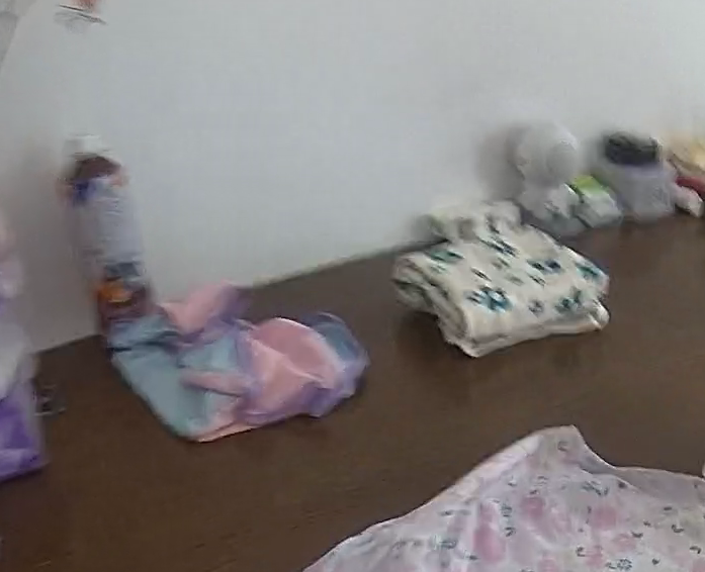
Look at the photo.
Need to know how much deeper the spot at [599, 186] is than the spot at [262, 315]. No need to be exact.
Answer: Around 21 cm
What's the straight distance from the spot at [695, 192] over to the spot at [253, 16]? No need to be exact.
Answer: Around 63 cm
Between the spot at [695, 192] and the spot at [119, 299], which is nearer the lens?
Answer: The spot at [119, 299]
Need depth of the spot at [351, 195] from the camera. No need to be exact.
Answer: Around 85 cm
What is the distance between the camera and the spot at [395, 251]? No need to be exact.
Answer: Around 88 cm
What is the direct line distance between the spot at [395, 251] and the spot at [262, 315]? No need to be exact.
Answer: Around 20 cm
